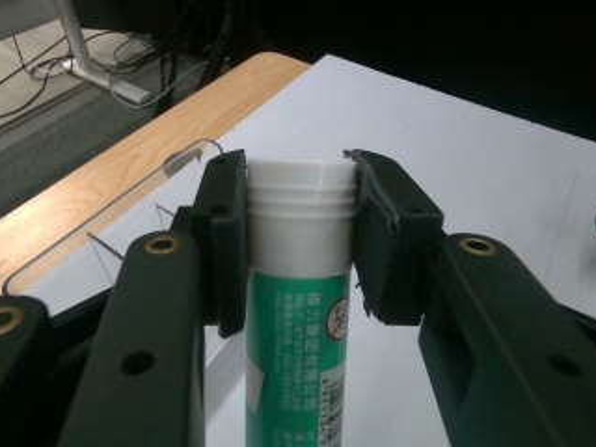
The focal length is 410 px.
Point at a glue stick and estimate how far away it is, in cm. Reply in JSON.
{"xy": [300, 190], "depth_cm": 9.6}
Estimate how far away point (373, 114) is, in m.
0.429
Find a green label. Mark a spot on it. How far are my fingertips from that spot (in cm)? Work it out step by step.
Where the fingertips would meet: pixel (288, 206), depth ≈ 10.8 cm
Green label: pixel (298, 308), depth ≈ 9.8 cm
Ahead = object depth − fingertip depth = 9.8 − 10.8 = -1.0 cm
Right of the fingertips ≈ 0.2 cm
Down from the fingertips ≈ 2.5 cm
Distance = √(ahead² + right² + down²) = √((-1.0)² + 0.2² + 2.5²) = 2.7 cm
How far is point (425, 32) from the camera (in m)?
1.030
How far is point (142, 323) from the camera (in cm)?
6.0
